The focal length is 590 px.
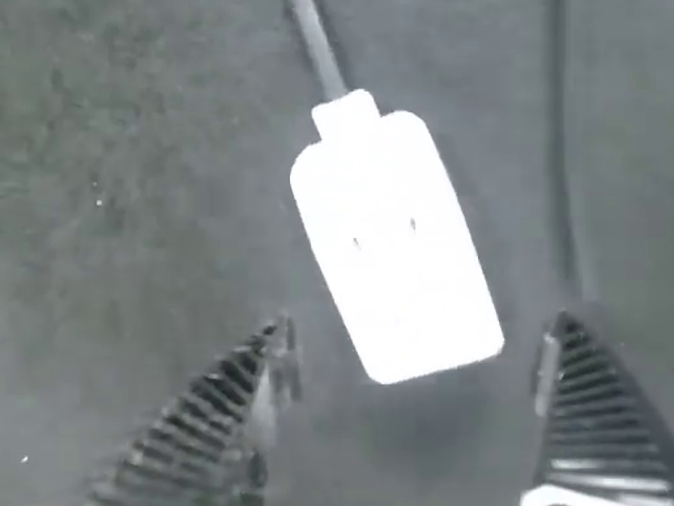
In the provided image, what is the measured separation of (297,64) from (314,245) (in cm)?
3.9

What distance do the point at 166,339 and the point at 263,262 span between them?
1.44 inches

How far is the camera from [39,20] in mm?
124

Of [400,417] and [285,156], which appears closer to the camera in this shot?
[285,156]

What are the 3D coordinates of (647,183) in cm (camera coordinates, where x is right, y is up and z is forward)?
(6.9, 1.5, 13.1)

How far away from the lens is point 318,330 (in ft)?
0.507

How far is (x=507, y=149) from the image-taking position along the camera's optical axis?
0.130 meters

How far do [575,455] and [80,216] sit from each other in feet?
0.389

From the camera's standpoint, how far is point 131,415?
173 mm

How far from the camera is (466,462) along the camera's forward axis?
0.173m

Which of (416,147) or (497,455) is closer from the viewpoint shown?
(416,147)

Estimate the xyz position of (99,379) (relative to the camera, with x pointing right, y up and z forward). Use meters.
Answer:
(-0.066, -0.035, 0.167)

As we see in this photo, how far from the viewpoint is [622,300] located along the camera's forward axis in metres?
0.145

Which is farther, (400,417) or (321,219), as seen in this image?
(400,417)

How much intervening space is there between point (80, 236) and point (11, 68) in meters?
0.040

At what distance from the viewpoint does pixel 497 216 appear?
13.7 centimetres

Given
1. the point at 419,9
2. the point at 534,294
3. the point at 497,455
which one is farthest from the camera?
the point at 497,455

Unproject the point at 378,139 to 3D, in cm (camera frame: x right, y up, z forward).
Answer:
(0.9, 2.5, 12.8)

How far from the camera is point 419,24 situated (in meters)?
0.120

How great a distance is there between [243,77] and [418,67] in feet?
0.121

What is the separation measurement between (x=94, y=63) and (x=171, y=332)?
6.9 cm

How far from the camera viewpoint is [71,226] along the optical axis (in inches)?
5.73

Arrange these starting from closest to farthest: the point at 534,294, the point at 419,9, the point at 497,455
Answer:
the point at 419,9
the point at 534,294
the point at 497,455
